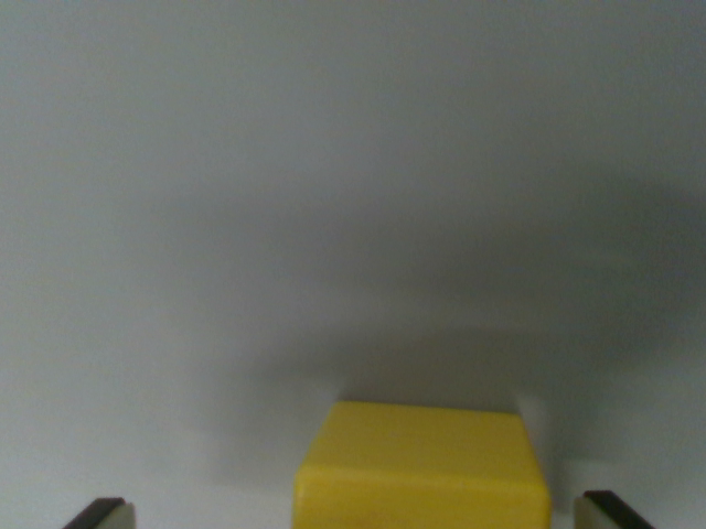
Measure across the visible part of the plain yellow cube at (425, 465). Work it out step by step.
Actual size ≈ 4.2 cm
Opposite edges: (301, 465), (537, 465)
Size in the image = 537 − 301 = 236 px
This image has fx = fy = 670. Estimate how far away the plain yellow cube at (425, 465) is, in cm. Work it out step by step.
Distance = focal length × actual size / size in the image = 670 × 4.2 / 236 = 11.9 cm
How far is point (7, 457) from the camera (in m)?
0.169
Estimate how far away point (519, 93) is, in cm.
14.8
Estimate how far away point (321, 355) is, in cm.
15.8
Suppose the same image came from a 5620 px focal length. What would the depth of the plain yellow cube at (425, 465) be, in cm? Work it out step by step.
Distance = focal length × actual size / size in the image = 5620 × 4.2 / 236 = 100.0 cm
